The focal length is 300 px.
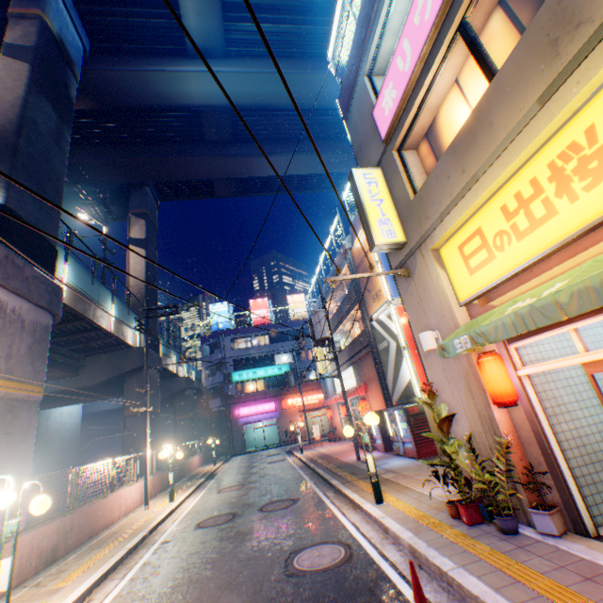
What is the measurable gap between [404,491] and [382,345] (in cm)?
809

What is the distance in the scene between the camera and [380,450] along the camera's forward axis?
16.4 meters

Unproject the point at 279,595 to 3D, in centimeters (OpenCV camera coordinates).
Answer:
(-36, 481, 493)

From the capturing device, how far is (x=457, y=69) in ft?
20.3

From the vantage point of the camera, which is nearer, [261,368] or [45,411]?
[45,411]

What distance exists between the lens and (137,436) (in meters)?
20.2

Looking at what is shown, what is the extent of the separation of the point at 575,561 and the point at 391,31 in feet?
37.4

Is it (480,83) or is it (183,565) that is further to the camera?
(183,565)

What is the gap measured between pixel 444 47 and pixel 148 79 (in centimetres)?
2093

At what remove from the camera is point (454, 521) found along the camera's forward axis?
19.3 feet

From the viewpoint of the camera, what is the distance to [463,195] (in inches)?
223

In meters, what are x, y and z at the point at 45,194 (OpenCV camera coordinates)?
(-10.55, -4.41, 12.44)

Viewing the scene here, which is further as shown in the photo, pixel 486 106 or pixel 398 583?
pixel 486 106

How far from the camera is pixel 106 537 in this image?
9703 mm

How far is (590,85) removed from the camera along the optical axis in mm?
3570

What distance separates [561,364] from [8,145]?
17453mm

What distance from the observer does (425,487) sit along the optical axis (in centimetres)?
838

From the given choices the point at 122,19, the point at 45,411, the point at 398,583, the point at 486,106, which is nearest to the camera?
the point at 398,583

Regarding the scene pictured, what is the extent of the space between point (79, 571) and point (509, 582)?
9003 millimetres

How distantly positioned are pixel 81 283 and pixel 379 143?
51.6 feet

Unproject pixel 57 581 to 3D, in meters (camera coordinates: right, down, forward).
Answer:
(-5.52, 6.32, 6.80)

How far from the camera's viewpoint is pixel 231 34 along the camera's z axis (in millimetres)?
19484

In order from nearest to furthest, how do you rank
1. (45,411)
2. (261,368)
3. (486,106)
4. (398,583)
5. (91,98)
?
(398,583), (486,106), (91,98), (45,411), (261,368)
